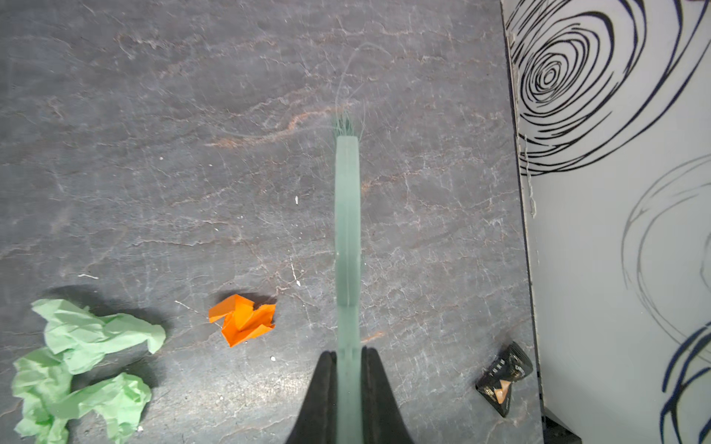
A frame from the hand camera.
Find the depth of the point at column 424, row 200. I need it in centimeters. Around 33.5 centimeters
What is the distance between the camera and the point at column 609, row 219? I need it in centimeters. Around 32.6 centimeters
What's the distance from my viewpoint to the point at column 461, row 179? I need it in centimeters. Around 35.5 centimeters
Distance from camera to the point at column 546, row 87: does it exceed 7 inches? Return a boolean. True
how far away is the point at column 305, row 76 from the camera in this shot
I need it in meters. Around 0.310 meters
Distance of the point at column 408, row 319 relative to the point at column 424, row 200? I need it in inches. Around 5.7 inches
